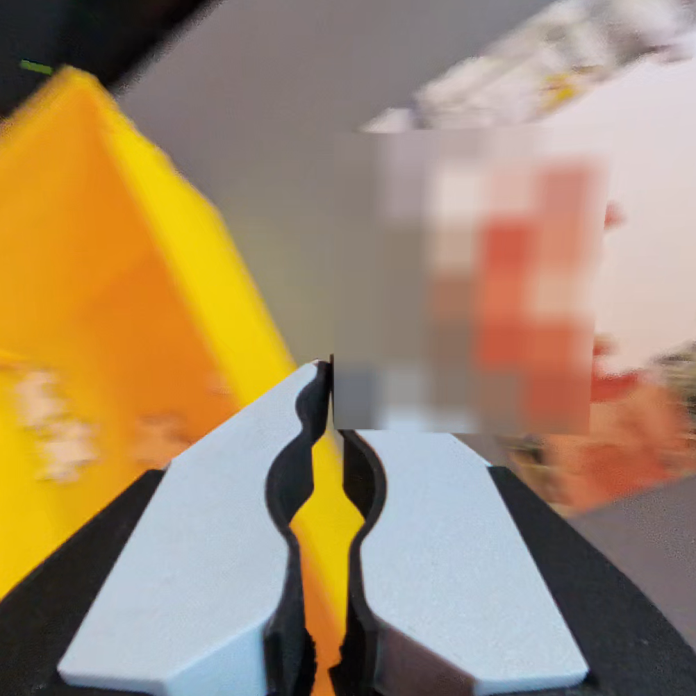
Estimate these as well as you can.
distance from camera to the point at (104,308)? 0.351 metres.
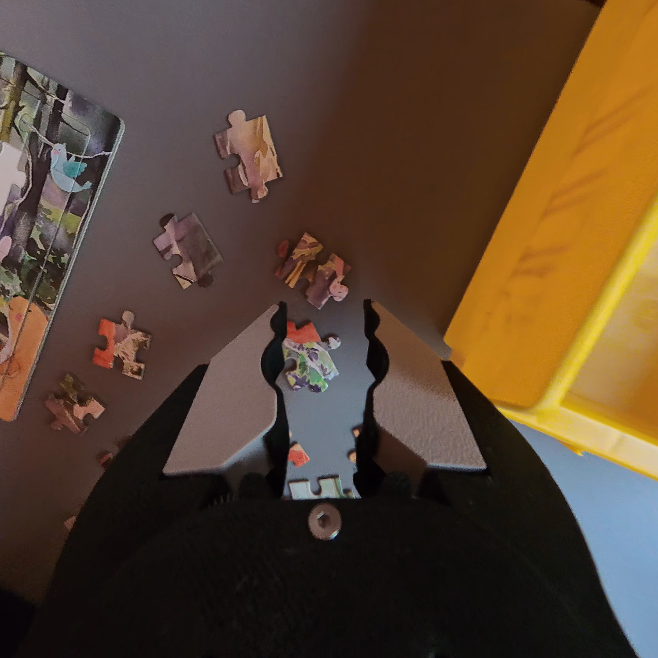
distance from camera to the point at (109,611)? 0.040 metres.
